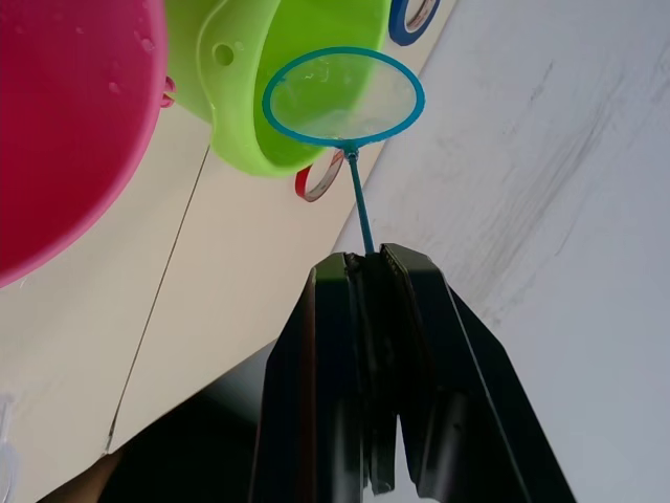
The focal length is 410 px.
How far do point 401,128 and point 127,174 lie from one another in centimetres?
11.1

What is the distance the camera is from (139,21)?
10.2cm

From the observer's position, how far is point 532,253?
1.997ft

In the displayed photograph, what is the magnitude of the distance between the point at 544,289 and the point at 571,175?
6.68 inches

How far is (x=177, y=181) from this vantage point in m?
0.251

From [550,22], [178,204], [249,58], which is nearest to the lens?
[249,58]

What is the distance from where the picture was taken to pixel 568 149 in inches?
22.29

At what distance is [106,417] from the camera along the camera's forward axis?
334mm

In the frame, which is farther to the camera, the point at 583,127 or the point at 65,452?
the point at 583,127

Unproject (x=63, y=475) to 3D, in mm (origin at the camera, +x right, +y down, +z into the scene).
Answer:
(-216, 180, 323)

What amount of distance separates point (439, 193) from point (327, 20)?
17.14 inches

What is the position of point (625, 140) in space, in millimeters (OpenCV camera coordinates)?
(387, -143, 541)

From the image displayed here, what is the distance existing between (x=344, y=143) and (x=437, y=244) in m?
0.501

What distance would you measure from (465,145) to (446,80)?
95 mm

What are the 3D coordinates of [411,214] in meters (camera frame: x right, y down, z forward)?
(0.120, -0.053, 0.643)

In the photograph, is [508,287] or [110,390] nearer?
[110,390]

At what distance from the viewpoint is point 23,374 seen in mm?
232

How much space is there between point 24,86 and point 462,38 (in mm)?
568

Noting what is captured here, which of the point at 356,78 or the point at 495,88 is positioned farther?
the point at 495,88

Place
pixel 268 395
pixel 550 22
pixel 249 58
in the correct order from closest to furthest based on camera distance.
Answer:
pixel 268 395 → pixel 249 58 → pixel 550 22

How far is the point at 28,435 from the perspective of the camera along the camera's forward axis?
0.844 ft

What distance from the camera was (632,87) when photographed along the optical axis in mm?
524

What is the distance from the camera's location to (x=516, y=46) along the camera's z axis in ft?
1.789
